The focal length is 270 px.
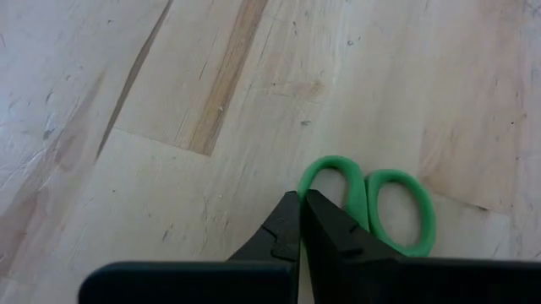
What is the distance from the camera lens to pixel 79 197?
0.350 ft

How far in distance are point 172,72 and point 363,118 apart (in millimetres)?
88

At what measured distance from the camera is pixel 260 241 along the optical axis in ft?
0.217

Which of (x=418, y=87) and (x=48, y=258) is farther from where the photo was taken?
(x=418, y=87)

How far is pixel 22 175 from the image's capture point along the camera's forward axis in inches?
4.22

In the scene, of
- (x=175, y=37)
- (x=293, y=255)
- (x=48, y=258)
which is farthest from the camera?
(x=175, y=37)

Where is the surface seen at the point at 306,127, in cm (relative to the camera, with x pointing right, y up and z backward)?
(1.5, 1.2, -12.0)

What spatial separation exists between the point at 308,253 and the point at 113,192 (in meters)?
0.079

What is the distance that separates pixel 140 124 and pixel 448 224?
5.36 inches

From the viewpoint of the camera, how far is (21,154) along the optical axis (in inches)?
4.29

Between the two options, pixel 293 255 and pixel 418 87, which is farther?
pixel 418 87

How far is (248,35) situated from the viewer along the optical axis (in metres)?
0.129

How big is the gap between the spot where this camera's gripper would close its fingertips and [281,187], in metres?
0.010

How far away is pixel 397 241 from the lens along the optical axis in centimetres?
11.0

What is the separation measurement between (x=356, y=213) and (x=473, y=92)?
0.086 metres

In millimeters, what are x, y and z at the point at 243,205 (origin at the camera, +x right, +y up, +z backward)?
(-12, -20, -110)

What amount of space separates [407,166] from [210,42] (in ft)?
0.344

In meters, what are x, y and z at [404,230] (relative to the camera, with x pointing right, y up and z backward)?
(0.054, -0.031, -0.112)

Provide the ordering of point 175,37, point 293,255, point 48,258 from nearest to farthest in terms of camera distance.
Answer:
point 293,255
point 48,258
point 175,37

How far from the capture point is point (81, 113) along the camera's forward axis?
115mm

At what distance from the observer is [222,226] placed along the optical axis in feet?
0.354

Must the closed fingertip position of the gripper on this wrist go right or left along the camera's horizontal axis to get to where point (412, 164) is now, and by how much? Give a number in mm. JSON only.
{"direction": "right", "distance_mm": 51}

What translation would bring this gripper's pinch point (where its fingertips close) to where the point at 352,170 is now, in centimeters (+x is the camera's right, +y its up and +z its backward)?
(2.3, 1.3, -0.4)

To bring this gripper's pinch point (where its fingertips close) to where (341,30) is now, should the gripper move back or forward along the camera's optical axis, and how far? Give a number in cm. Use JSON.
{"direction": "forward", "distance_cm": 2.4}

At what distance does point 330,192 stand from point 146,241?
0.075 metres

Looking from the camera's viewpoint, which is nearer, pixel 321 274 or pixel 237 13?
pixel 321 274

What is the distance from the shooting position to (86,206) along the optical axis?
0.106 metres
